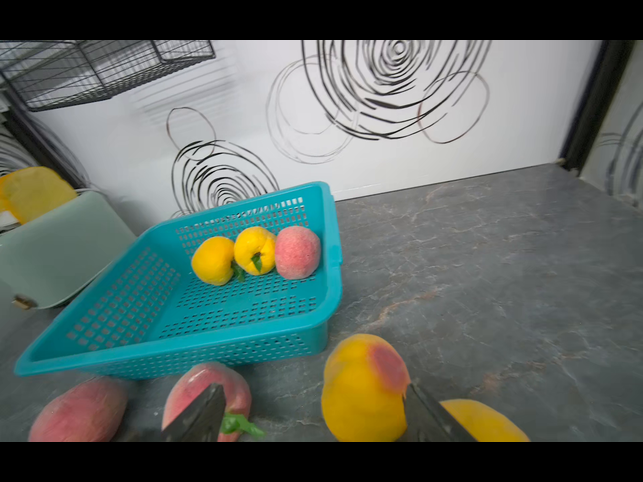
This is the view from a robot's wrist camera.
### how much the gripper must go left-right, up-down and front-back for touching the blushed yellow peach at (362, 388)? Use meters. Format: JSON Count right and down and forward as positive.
{"right_m": 0.034, "down_m": 0.075, "forward_m": 0.040}

